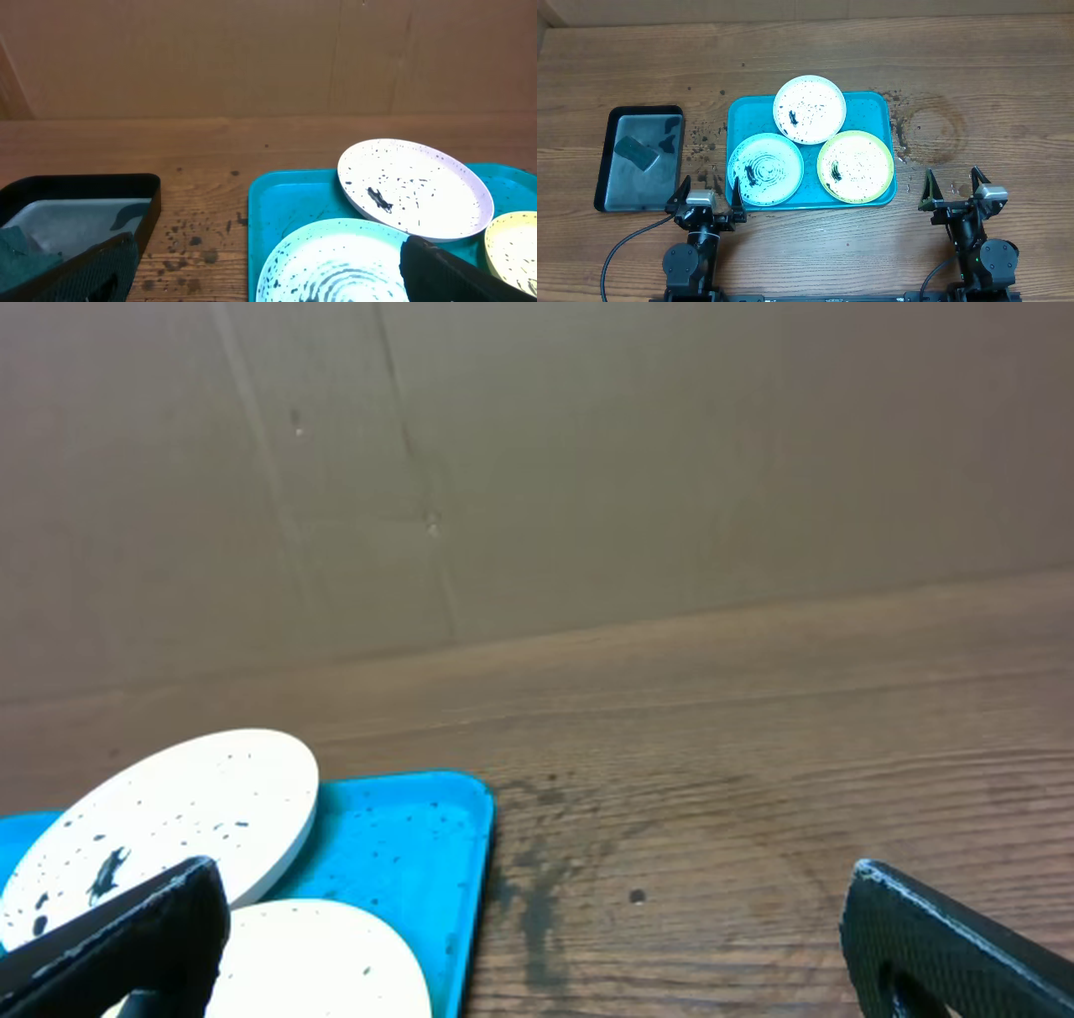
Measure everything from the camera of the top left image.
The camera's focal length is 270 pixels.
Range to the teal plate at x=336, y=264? 273 mm
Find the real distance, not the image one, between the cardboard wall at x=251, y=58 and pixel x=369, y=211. 391 mm
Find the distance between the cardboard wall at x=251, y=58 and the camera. 563 mm
